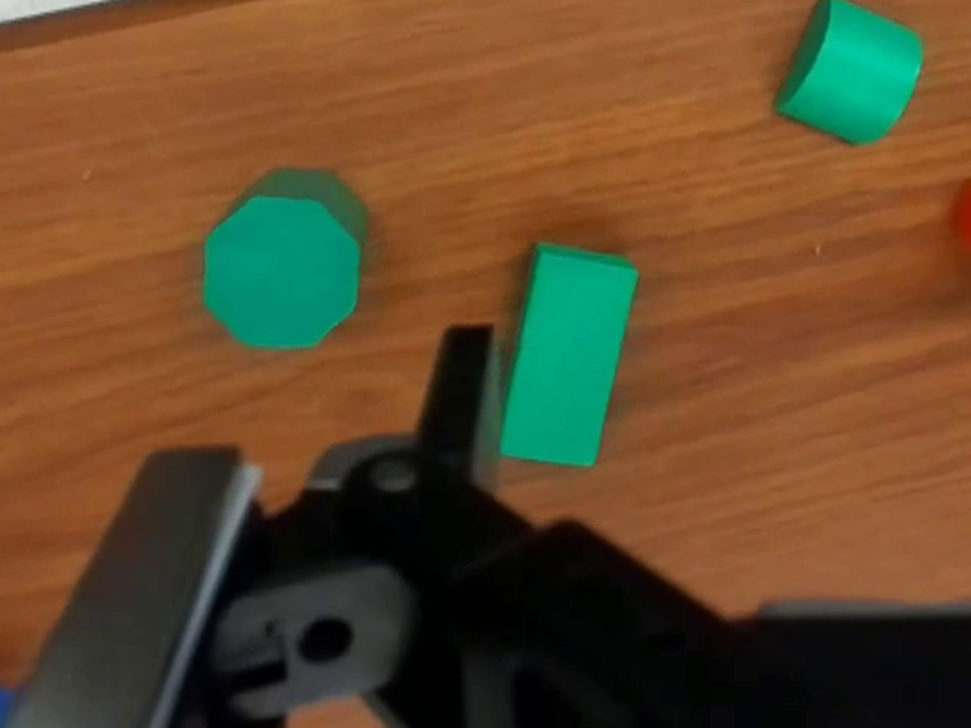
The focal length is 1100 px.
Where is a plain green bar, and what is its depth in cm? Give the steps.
Location: (585, 280)
Edge pixels: (547, 462), (588, 252)
Apparent size = √((588 − 547)² + (462 − 252)²) = 214 px
Physical size ≈ 6.4 cm
Depth = focal length × physical size ÷ apparent size = 1100 × 6.4 ÷ 214 = 32.9 cm
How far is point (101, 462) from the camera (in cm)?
32.4
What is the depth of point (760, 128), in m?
0.330
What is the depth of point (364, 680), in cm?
10.6
